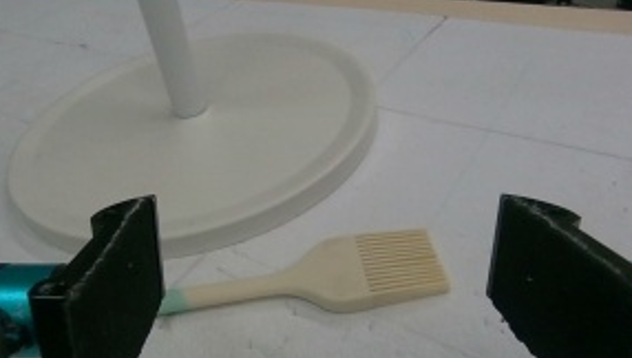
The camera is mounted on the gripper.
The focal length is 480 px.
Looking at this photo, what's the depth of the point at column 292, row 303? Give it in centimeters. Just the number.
17
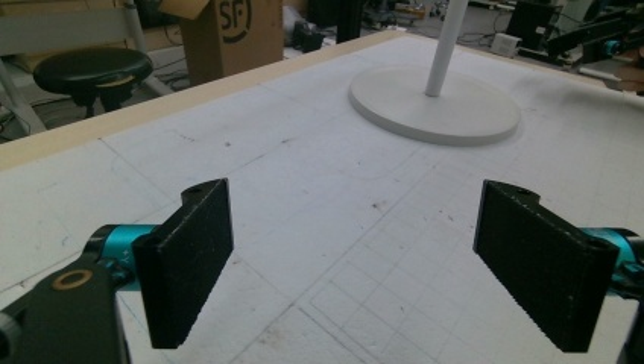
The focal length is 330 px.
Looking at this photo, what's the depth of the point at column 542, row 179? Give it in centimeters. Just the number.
31
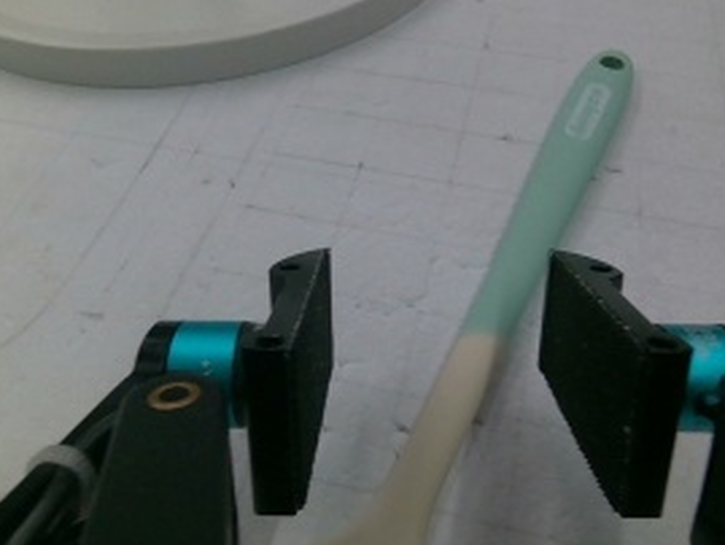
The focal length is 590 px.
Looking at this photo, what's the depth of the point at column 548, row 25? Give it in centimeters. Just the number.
19
